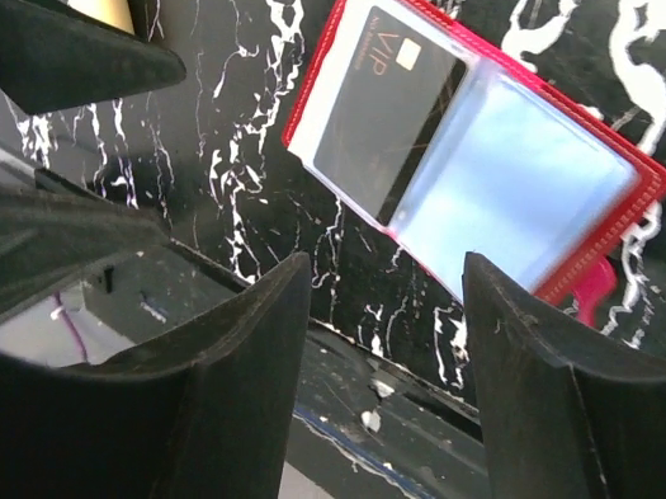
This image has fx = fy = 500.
Going by the picture, should the card holder at (450, 149) be shifted left or right to make it less off-centre? Answer in JSON.
Answer: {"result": "left"}
Which side, right or left, should the arm veer to deliberately nudge the card holder at (450, 149)? Answer in JSON.
Answer: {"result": "right"}
